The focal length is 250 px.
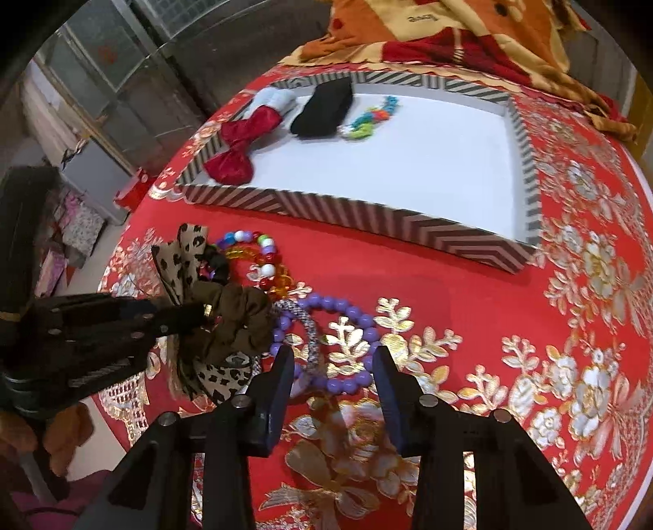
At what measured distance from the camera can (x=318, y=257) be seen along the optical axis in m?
0.181

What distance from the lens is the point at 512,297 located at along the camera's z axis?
0.135 m

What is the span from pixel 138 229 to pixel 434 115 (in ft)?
1.335

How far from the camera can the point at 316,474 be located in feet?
0.410

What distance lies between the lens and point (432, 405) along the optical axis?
7.1 centimetres

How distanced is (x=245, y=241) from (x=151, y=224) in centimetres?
19.4

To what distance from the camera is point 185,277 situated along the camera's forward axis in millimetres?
164

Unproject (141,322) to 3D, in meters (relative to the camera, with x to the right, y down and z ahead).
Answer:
(-0.104, 0.018, 0.110)

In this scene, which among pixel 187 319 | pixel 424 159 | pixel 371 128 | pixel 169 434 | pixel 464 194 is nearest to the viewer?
pixel 169 434

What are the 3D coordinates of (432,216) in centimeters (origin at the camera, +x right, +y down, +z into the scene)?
(5.7, -4.0, 12.7)

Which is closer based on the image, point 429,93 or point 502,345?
point 502,345

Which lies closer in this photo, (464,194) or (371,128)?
(464,194)

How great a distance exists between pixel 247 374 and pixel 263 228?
0.121 meters

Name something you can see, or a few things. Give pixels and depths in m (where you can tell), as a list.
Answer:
- purple bead bracelet (339, 339)
- striped tray (366, 211): 0.149 m

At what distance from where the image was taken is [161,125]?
1.033 meters

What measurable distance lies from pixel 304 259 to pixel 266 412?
4.96 inches

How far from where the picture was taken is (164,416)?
0.063m

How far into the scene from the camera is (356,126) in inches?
8.52
